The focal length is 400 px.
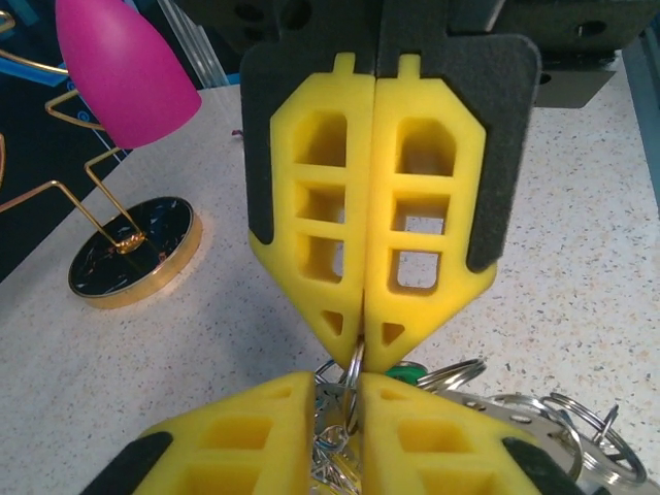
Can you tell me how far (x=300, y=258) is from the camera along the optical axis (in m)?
0.087

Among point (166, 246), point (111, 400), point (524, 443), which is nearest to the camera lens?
point (524, 443)

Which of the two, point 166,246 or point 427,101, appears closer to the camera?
point 427,101

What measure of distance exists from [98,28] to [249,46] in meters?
0.243

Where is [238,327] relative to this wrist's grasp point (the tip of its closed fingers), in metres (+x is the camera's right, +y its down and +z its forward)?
(-0.080, 0.035, 0.253)

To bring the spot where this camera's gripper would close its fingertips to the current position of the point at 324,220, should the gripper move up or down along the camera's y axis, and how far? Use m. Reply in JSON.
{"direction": "up", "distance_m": 0.040}

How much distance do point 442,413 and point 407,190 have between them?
0.134ft

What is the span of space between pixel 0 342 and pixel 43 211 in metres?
0.209

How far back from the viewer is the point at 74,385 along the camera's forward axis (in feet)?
1.173

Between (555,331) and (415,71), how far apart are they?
0.821 feet

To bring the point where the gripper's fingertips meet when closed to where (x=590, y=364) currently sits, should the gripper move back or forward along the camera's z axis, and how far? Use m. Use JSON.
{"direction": "forward", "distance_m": 0.149}

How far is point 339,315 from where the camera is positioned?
91mm

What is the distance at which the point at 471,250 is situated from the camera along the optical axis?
7.4 centimetres

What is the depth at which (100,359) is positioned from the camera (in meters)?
0.370

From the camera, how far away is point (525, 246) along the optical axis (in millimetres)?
312

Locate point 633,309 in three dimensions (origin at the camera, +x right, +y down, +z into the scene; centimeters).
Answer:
(19.5, 4.0, 25.5)

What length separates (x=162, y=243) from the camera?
430 millimetres

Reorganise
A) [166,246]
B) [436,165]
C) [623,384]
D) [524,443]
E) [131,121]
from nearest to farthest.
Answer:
[524,443]
[436,165]
[623,384]
[131,121]
[166,246]

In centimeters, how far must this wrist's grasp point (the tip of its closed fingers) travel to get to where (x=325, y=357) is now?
21.4

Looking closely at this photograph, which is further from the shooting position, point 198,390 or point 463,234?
point 198,390

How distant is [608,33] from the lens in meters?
0.085

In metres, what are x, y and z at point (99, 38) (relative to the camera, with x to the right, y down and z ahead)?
(-0.159, -0.144, 0.274)

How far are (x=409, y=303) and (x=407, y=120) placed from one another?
3.5 cm

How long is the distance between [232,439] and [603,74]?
0.380 ft

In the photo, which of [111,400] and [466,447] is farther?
[111,400]

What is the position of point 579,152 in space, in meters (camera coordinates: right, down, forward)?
(0.228, -0.087, 0.364)

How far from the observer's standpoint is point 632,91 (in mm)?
404
